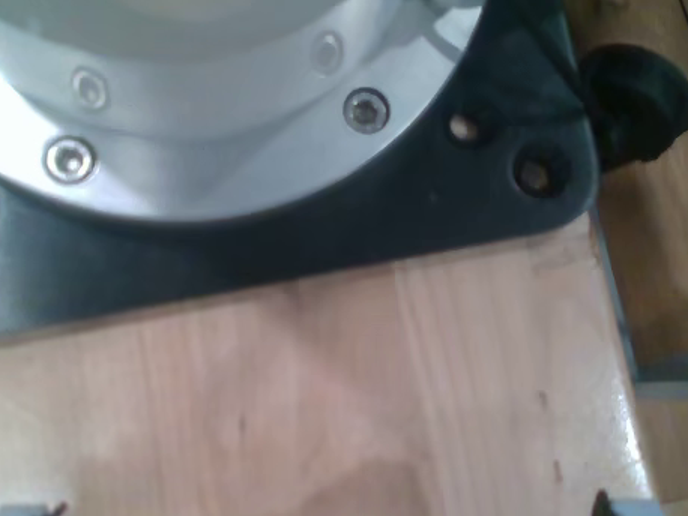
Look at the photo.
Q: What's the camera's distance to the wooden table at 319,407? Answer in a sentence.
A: The wooden table at 319,407 lies at roughly 18.0 centimeters from the camera.
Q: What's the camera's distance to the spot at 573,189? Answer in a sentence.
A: The spot at 573,189 lies at roughly 18.7 centimeters from the camera.
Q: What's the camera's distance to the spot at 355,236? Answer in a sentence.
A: The spot at 355,236 lies at roughly 16.5 centimeters from the camera.
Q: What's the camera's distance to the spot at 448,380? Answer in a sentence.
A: The spot at 448,380 lies at roughly 18.3 centimeters from the camera.
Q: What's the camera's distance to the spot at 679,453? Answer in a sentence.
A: The spot at 679,453 lies at roughly 90.0 centimeters from the camera.
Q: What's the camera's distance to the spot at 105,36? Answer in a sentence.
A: The spot at 105,36 lies at roughly 9.6 centimeters from the camera.
